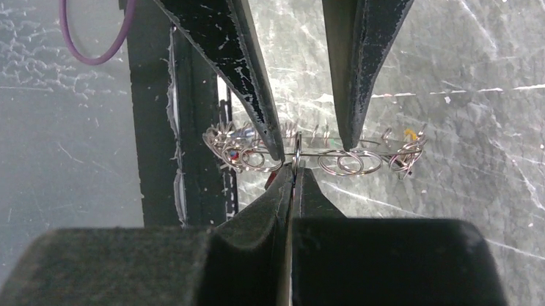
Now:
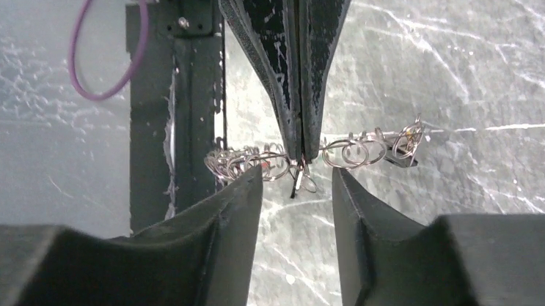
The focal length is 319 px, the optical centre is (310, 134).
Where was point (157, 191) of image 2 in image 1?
[164, 156]
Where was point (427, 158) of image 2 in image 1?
[445, 121]
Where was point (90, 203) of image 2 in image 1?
[100, 169]
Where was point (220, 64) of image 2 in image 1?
hidden
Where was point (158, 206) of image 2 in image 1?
[166, 171]
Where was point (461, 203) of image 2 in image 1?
[479, 169]
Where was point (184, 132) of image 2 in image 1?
[187, 96]
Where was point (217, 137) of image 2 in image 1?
[221, 100]
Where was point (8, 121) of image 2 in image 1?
[11, 86]
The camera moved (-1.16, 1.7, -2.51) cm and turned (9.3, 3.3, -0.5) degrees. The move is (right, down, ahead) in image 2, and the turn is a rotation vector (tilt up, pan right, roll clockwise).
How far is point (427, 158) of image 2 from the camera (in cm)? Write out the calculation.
Match in image 1: (445, 121)
Lens distortion: small
Corrected for the turn = (445, 121) rotated by (-9.3, -3.3, 0.5) degrees = (425, 174)
Shift in y = 174 - 158 = 16 px
Pixels from centre = 174 - 134 = 40 px
Depth = (focal length × move down - pixels from centre × move ahead) / shift = (319 × 1.7 - 40 × (-2.51)) / 16 = (542.3 - (-100.4)) / 16 = 642.7 / 16 = 40.2 cm
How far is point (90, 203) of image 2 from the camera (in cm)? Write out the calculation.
Match in image 1: (100, 169)
Lens distortion: small
Corrected for the turn = (100, 169) rotated by (-9.3, -3.3, 0.5) degrees = (65, 223)
Shift in x = 65 - 90 = -25 px
Pixels from centre = 65 - 310 = -245 px
Depth = (focal length × move right - pixels from centre × move ahead) / shift = (319 × (-1.16) - (-245) × (-2.51)) / (-25) = (-370.04 - 614.95) / (-25) = -984.99 / (-25) = 39.4 cm
